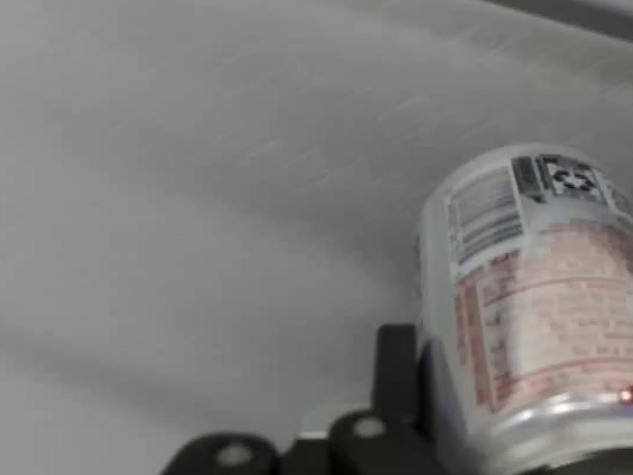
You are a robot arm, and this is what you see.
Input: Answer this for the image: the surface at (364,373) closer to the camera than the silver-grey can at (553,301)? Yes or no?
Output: no
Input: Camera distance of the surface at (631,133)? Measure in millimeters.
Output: 229 mm
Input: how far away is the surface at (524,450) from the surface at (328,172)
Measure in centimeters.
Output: 13.4 cm
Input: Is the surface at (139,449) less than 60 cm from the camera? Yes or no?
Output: yes
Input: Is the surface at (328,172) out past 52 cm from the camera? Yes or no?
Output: no
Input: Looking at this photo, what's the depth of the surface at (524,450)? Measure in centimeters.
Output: 12.3 cm
